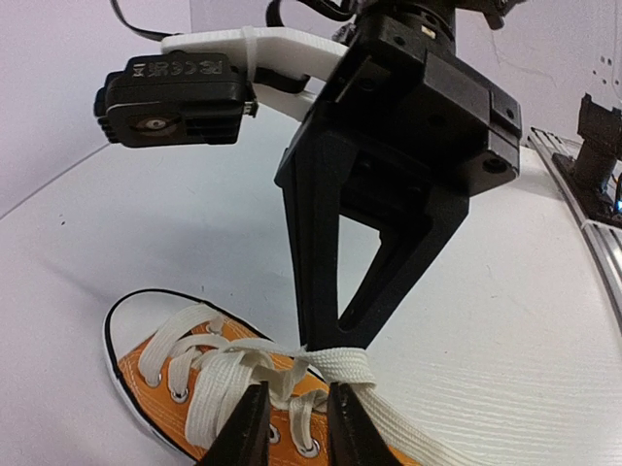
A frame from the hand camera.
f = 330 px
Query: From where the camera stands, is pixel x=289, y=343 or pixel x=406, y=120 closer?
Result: It's pixel x=406, y=120.
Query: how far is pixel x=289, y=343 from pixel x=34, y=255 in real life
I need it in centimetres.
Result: I get 27.7 centimetres.
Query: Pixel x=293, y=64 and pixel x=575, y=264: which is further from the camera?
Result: Farther: pixel x=575, y=264
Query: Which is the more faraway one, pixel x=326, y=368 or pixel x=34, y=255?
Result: Farther: pixel x=34, y=255
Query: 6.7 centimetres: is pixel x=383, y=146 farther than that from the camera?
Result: Yes.
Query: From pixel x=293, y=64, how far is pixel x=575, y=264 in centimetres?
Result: roughly 34.8 centimetres
